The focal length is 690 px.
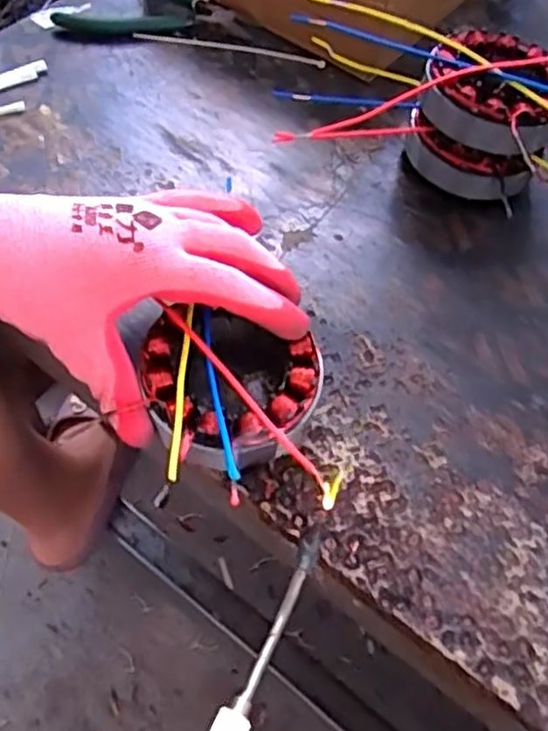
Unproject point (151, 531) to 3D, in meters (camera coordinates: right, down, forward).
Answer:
(-0.125, 0.166, 0.738)

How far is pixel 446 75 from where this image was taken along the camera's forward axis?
0.391 metres

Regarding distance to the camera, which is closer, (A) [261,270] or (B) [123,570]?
(A) [261,270]

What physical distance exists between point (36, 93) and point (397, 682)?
2.314 ft

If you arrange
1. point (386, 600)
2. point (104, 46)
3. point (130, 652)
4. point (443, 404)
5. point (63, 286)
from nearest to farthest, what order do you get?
1. point (63, 286)
2. point (386, 600)
3. point (443, 404)
4. point (104, 46)
5. point (130, 652)

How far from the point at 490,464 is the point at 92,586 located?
625 mm

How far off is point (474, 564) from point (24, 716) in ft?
2.099

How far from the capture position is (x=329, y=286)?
0.404 metres

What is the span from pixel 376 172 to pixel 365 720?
0.507 meters

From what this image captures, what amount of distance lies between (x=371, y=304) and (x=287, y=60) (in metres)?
0.227

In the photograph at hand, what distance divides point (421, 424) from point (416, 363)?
35 millimetres

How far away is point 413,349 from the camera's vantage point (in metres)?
0.388

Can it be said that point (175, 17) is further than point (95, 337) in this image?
Yes

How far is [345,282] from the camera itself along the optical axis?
40.7 centimetres

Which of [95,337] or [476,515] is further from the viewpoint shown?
[476,515]

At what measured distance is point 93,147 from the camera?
0.441 meters

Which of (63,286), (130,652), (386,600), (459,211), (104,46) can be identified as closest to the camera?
(63,286)

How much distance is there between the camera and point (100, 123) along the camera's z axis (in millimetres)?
457

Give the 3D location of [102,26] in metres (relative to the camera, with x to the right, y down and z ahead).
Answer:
(-0.132, -0.260, 0.501)

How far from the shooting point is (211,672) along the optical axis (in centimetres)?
81.0

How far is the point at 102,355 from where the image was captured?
0.313m

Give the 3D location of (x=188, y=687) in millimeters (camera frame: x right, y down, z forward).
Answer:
(-92, 341, 801)

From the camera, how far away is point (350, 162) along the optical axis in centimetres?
45.9
